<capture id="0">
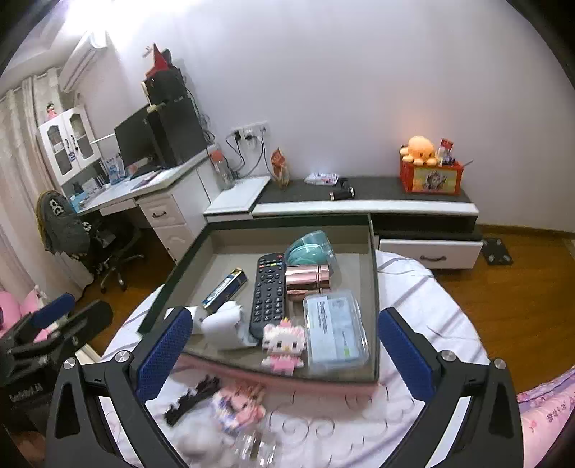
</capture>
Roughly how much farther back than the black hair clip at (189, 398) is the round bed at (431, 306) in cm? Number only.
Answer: 3
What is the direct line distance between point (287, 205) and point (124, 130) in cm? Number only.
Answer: 137
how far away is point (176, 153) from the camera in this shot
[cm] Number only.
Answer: 104
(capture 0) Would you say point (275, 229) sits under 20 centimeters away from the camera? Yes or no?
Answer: No.
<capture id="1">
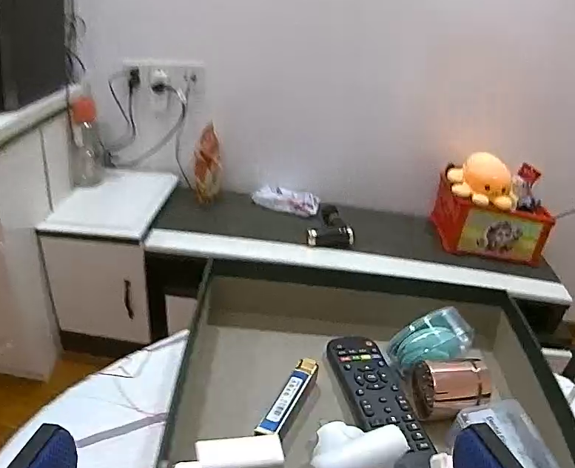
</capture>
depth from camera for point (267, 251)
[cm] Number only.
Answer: 111
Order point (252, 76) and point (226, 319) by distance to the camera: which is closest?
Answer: point (226, 319)
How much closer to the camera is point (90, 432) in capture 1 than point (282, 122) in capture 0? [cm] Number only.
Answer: 85
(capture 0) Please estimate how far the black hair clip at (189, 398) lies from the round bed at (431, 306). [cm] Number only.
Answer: 31
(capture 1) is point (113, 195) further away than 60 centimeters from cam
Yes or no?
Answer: Yes.
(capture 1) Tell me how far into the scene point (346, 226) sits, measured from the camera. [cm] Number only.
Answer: 121
